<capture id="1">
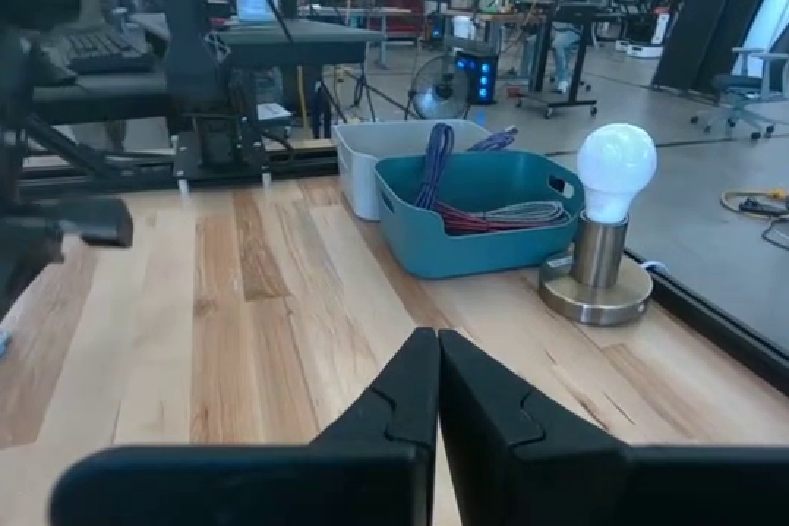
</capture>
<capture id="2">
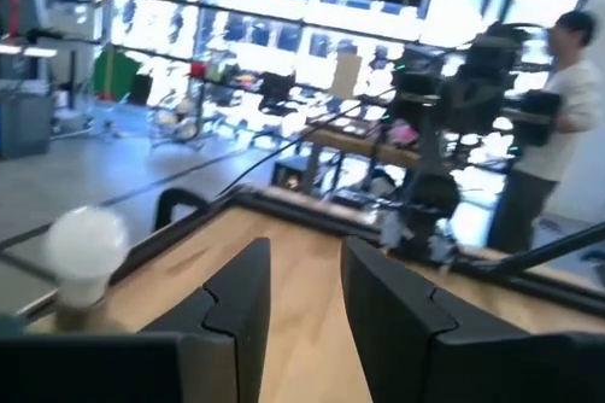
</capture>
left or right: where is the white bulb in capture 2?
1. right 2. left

2

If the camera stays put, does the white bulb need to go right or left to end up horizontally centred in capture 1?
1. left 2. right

1

